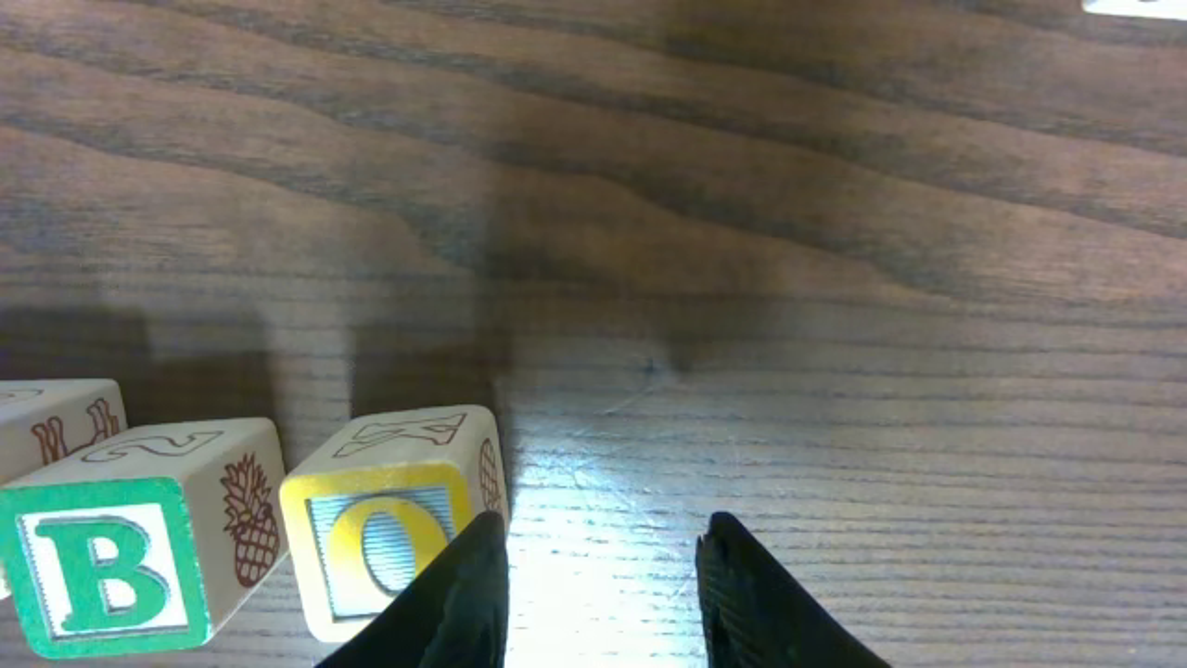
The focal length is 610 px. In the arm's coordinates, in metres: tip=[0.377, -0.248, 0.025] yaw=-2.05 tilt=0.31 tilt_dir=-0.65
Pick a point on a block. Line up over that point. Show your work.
Block: at (394, 485)
Going straight down, the gripper lands at: (585, 472)
Gap right in the image ≈ -0.031 m
Gap up in the image ≈ 0.010 m (measured in the arm's xy plane; from this camera angle, the point appears below the landing spot)
Image right, in the arm's axes = (cos(yaw), sin(yaw)) = (cos(-2.05), sin(-2.05)) = (-0.461, -0.887)
Image up, in the arm's axes = (-sin(yaw), cos(yaw)) = (0.887, -0.461)
Move = gap right × image right + gap up × image up = -0.031 × (-0.461, -0.887) + 0.010 × (0.887, -0.461) = (0.023, 0.023) m
Target = tip + move = (0.377, -0.248) + (0.023, 0.023) = (0.400, -0.225) m
Length of the move = √(0.023² + 0.023²) = 0.033 m
Already lined up (within 0.02 m)? 0.033 ≥ 0.02, so no
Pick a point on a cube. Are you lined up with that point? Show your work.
Cube: at (60, 414)
Going straight down, the gripper lands at: (585, 472)
Gap right in the image ≈ -0.094 m
Gap up in the image ≈ 0.016 m
Image right, in the arm's axes = (cos(yaw), sin(yaw)) = (cos(-2.05), sin(-2.05)) = (-0.461, -0.887)
Image up, in the arm's axes = (-sin(yaw), cos(yaw)) = (0.887, -0.461)
Move = gap right × image right + gap up × image up = -0.094 × (-0.461, -0.887) + 0.016 × (0.887, -0.461) = (0.058, 0.076) m
Target = tip + move = (0.377, -0.248) + (0.058, 0.076) = (0.435, -0.172) m
Length of the move = √(0.058² + 0.076²) = 0.096 m
Lined up (within 0.02 m)? 0.096 ≥ 0.02, so no
